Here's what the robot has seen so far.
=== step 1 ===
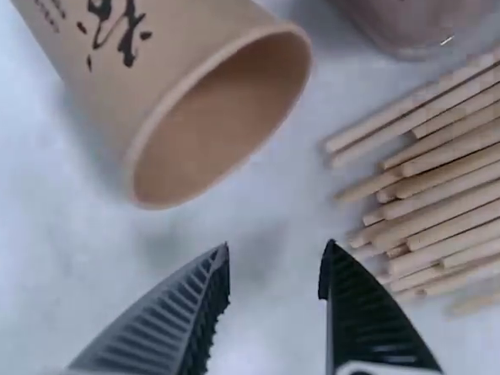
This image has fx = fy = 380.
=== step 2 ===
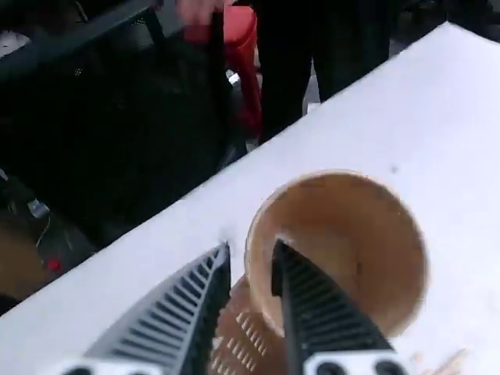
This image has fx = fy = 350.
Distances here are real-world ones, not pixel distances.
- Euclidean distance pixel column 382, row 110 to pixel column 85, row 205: 20.4 inches
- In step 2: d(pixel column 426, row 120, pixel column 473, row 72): 4.8 inches
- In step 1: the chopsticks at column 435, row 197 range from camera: 5.5 inches
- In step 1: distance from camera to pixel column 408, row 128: 5.6 inches
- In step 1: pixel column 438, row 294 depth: 5.8 inches
